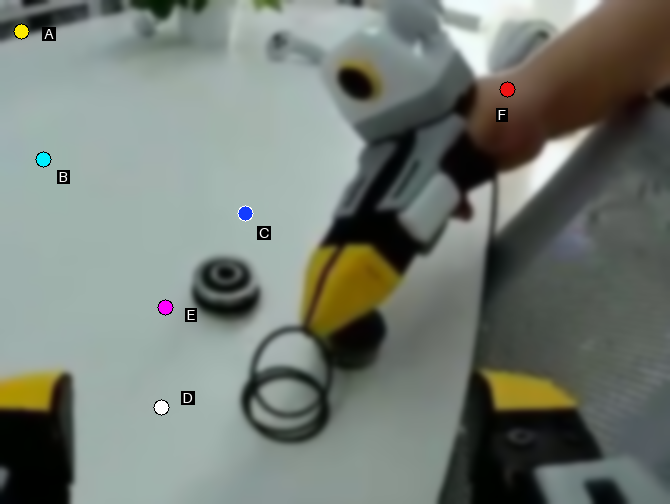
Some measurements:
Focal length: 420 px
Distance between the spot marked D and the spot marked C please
188 millimeters
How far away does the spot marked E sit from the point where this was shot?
256 millimeters
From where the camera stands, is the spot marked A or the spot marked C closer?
the spot marked C
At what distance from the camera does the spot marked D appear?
203 millimeters
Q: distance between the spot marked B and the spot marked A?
2625 millimeters
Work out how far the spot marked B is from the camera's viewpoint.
362 millimeters
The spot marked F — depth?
240 millimeters
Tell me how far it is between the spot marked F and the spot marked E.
259 millimeters
